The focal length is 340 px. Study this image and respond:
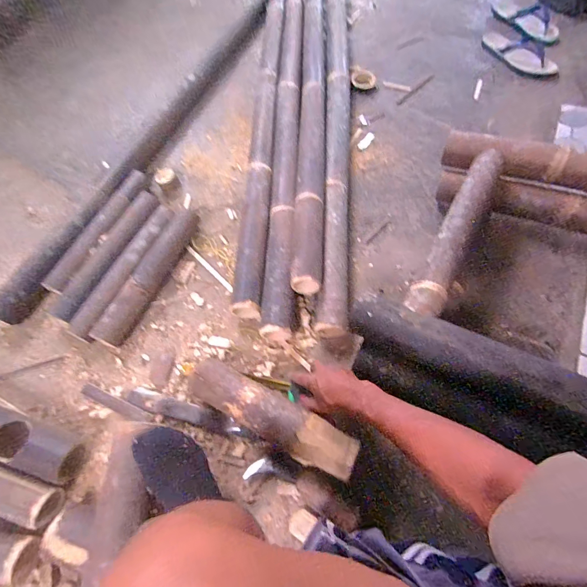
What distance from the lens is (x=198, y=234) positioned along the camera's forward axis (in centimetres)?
86.0

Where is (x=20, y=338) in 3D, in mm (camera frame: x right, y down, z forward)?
(-589, 98, 725)

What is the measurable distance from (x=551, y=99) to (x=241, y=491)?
4.367 feet

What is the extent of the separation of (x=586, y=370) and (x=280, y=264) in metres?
0.64

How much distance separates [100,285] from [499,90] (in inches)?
50.55

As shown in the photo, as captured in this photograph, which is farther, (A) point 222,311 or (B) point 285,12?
(B) point 285,12

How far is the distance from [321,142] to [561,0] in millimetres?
1191

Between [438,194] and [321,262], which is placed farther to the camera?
[438,194]

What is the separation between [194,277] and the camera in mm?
811

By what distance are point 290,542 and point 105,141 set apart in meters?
1.20

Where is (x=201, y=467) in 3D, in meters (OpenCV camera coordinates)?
(-0.150, 0.283, 0.546)

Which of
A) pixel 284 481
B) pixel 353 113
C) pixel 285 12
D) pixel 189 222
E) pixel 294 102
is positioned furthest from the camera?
pixel 285 12

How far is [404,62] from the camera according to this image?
3.726 feet

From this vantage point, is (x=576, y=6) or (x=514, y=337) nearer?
(x=514, y=337)

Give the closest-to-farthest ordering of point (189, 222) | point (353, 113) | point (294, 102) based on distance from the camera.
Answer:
point (189, 222)
point (294, 102)
point (353, 113)

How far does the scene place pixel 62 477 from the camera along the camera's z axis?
561 mm

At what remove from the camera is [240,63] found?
1.15 m

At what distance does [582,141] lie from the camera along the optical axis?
0.91m

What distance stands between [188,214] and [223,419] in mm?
497

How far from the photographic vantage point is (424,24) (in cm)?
119.9

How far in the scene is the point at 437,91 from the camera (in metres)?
1.10

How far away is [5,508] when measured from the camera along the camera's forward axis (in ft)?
1.74

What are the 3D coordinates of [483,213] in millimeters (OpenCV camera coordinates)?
(428, -181, 757)
